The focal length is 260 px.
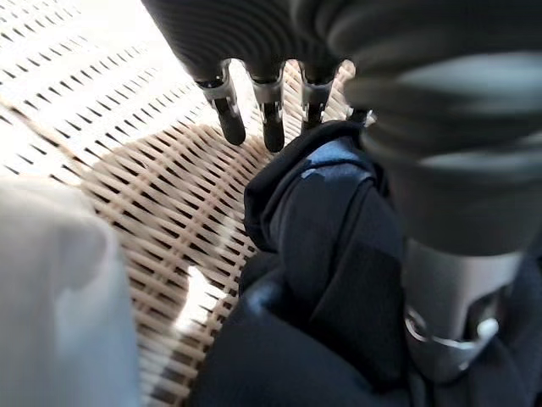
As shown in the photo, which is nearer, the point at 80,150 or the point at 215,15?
the point at 215,15

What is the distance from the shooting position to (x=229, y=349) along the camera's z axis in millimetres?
93

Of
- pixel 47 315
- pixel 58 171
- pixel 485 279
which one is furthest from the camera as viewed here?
pixel 58 171

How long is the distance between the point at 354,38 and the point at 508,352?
9.9 cm

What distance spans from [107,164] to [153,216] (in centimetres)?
3.6

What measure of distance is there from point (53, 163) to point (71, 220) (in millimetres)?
45

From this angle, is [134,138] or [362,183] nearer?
[362,183]

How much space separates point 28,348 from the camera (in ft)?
0.26

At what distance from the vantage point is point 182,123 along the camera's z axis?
0.580 ft

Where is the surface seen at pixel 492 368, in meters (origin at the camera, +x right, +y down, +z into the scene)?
(0.063, 0.044, 0.078)

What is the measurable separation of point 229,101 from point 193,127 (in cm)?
5.3

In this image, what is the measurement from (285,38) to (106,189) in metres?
0.11

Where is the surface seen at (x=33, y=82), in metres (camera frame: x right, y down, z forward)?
(-0.125, -0.069, 0.135)

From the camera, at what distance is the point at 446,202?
56 mm

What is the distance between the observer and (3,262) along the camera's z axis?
0.08 m

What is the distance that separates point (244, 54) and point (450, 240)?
0.08 meters

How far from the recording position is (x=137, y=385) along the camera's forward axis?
104 mm

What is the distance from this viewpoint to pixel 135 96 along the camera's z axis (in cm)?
16.6

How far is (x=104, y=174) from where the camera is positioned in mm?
136

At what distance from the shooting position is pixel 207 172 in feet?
0.56

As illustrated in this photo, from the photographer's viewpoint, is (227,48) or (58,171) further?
(58,171)

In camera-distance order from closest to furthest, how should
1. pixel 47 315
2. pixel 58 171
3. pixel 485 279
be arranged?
pixel 485 279, pixel 47 315, pixel 58 171

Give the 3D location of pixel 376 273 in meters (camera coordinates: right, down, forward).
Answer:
(0.033, 0.018, 0.089)
